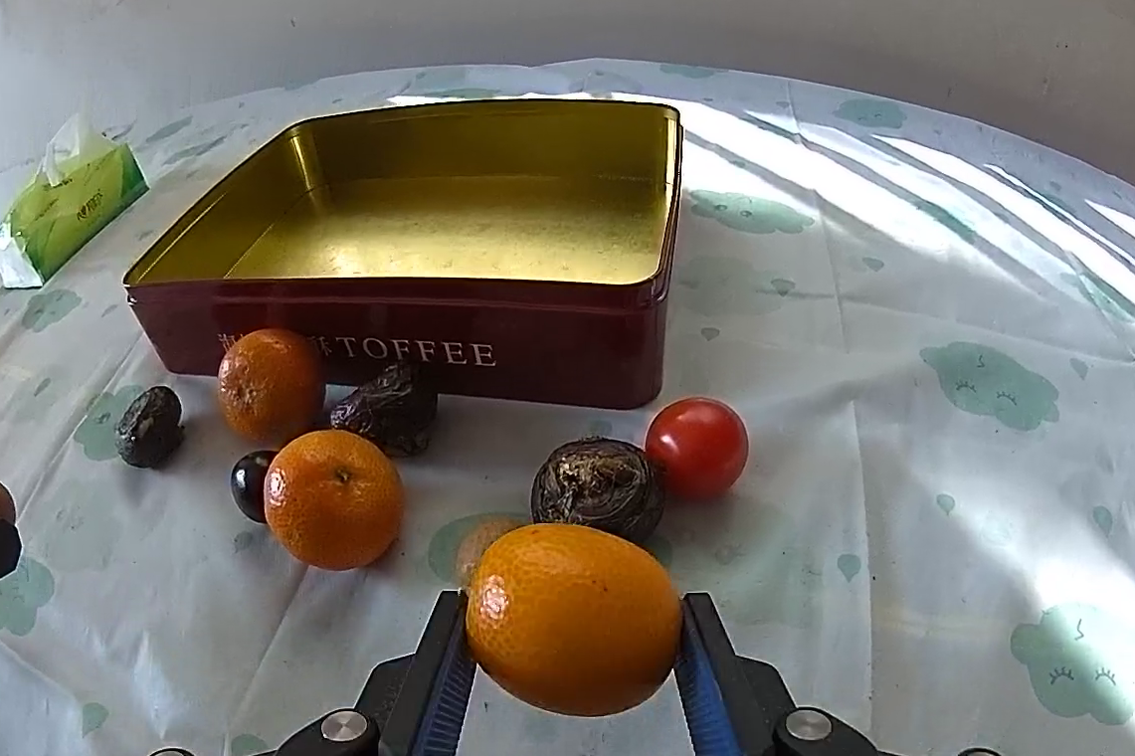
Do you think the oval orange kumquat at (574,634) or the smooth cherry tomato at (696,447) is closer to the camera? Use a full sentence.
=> Looking at the oval orange kumquat at (574,634) and the smooth cherry tomato at (696,447), what sits nearer the lens is the oval orange kumquat.
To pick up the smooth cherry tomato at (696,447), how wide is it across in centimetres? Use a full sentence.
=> Measured across, the smooth cherry tomato at (696,447) comes to 2.8 cm.
